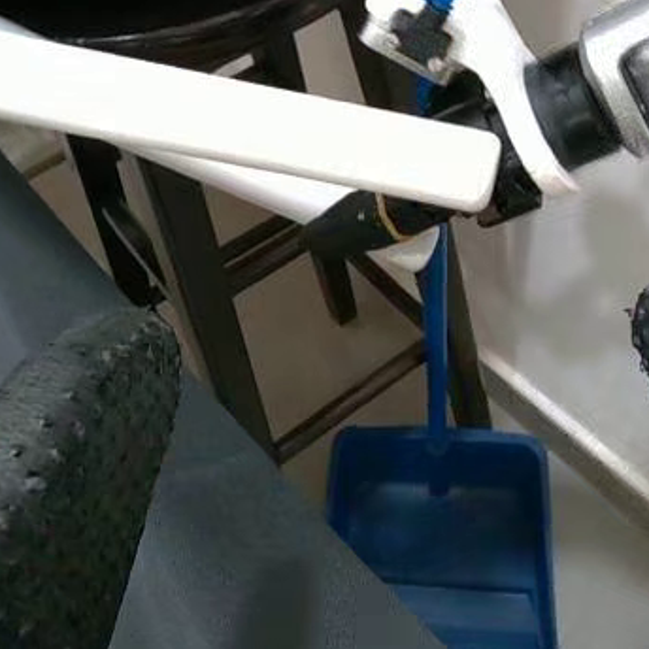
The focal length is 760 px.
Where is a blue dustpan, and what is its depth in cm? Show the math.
Location: (438, 506)
Edge pixels: (329, 480), (545, 469)
Size in pixels = √((545 - 329)² + (480 - 469)²) = 216 px
True size ≈ 25.1 cm
Distance = focal length × true size / size in pixels = 760 × 25.1 / 216 = 88.3 cm
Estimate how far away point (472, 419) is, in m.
0.933
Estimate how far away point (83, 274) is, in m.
0.257
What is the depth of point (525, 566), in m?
0.846
